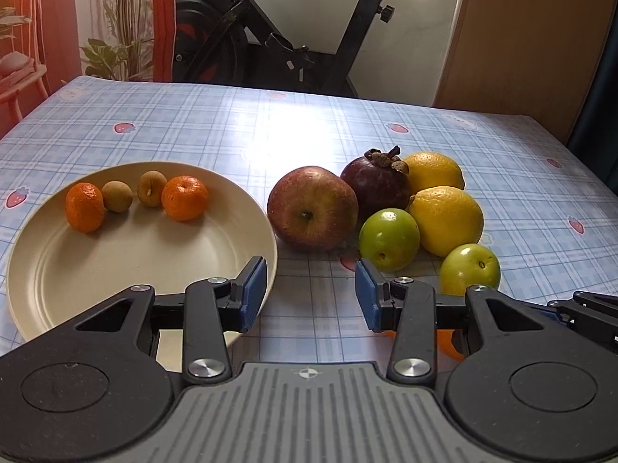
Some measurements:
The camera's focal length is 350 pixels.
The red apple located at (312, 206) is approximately 63 mm in width.
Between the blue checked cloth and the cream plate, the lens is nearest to the cream plate.
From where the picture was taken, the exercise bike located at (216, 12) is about 1061 mm away.
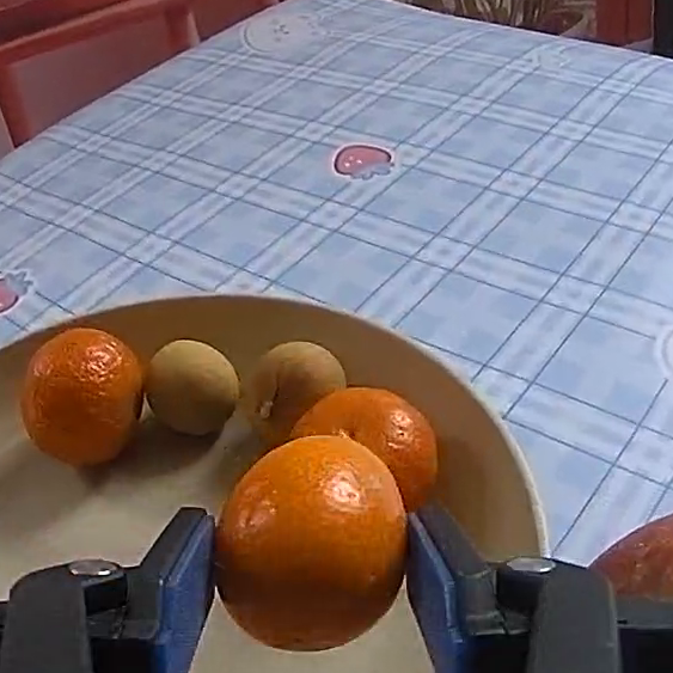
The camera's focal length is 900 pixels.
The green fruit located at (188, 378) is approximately 27 mm in width.
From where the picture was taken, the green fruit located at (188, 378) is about 245 mm away.
